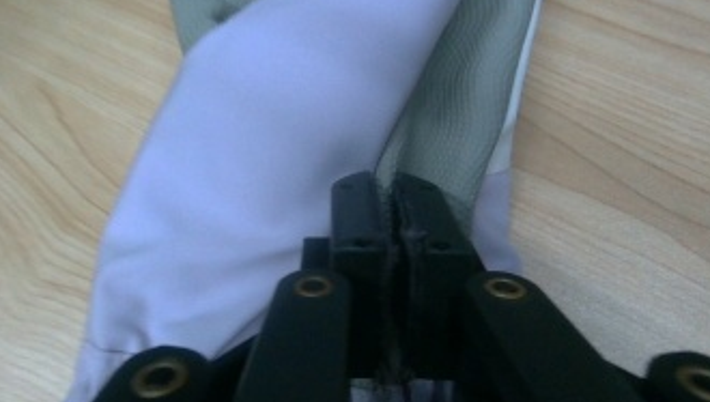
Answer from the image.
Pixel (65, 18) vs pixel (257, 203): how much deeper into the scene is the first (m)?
I'd say 0.078 meters.
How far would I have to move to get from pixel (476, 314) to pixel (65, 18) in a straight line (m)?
0.175 meters
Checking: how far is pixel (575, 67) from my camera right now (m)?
Estimated at 0.145 meters.
